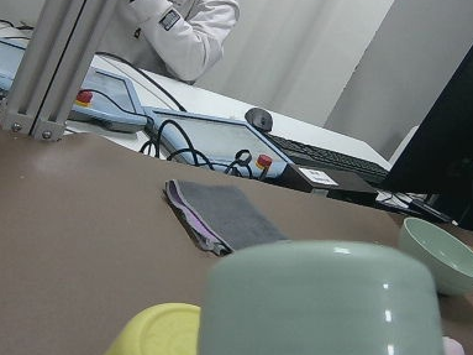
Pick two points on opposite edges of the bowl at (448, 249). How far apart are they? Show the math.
True size ≈ 13.5 cm
Opposite edges: (408, 218), (472, 290)
Size in the image = √((472 - 408)² + (290 - 218)²) = 96 px
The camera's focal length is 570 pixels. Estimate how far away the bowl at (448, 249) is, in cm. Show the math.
Distance = focal length × true size / size in the image = 570 × 13.5 / 96 = 80.2 cm
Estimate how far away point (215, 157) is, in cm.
105.3
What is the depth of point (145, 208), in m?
0.62
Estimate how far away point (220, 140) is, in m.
1.15
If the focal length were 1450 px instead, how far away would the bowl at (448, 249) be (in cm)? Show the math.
Distance = focal length × true size / size in the image = 1450 × 13.5 / 96 = 203.9 cm
